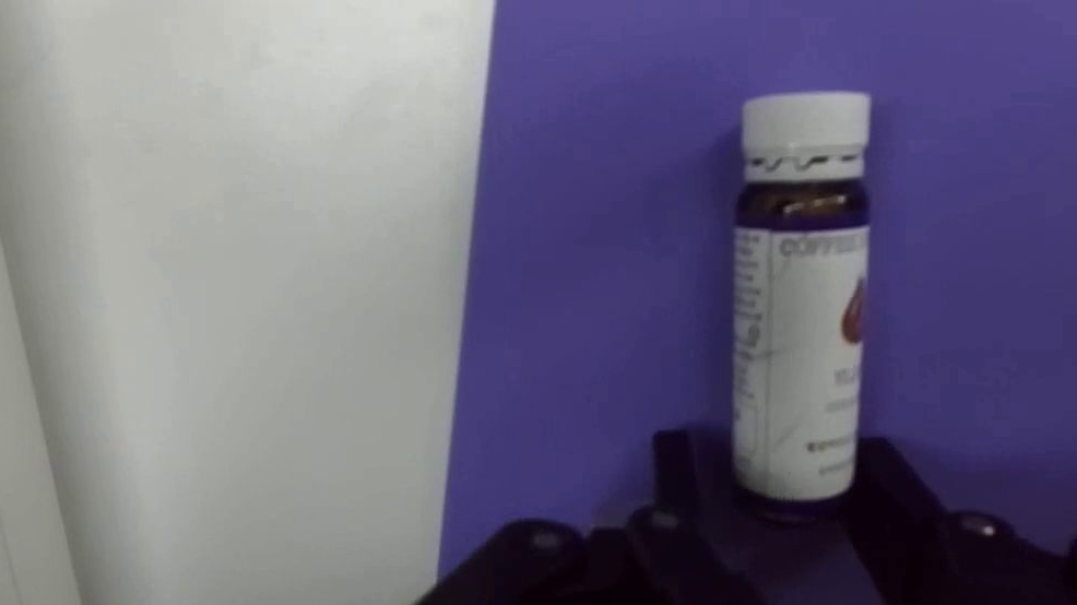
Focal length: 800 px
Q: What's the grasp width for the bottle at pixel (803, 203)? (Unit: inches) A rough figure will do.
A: About 1 in.
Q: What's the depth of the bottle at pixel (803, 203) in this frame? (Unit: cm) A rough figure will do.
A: About 14 cm.
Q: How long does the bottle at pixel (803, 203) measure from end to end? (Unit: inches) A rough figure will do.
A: About 3 in.
